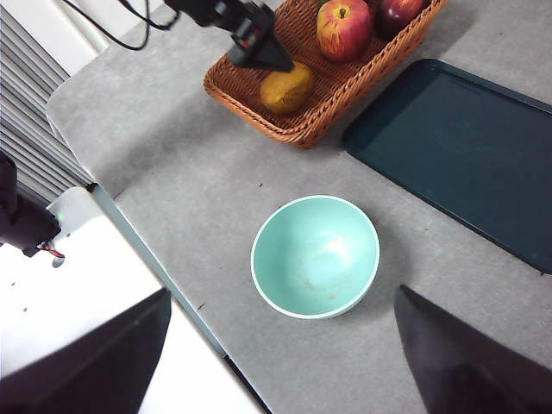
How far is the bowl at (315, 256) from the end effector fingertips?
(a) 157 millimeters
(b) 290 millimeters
(b)
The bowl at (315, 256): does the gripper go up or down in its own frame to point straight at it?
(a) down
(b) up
(a)
